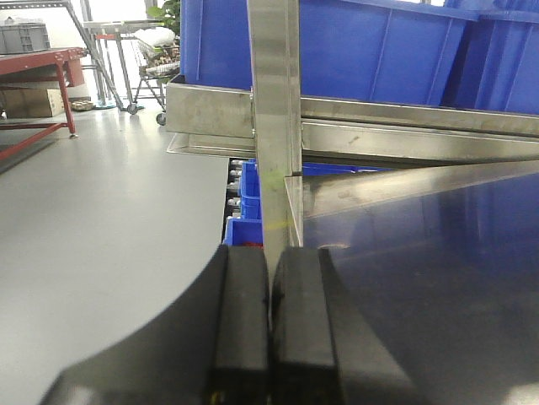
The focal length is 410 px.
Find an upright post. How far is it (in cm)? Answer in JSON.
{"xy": [274, 101], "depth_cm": 54.6}
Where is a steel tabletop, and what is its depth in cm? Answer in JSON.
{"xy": [421, 279], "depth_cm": 33.4}
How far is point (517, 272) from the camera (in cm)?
34.1
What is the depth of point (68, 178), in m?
2.593
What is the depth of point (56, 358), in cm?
119.8
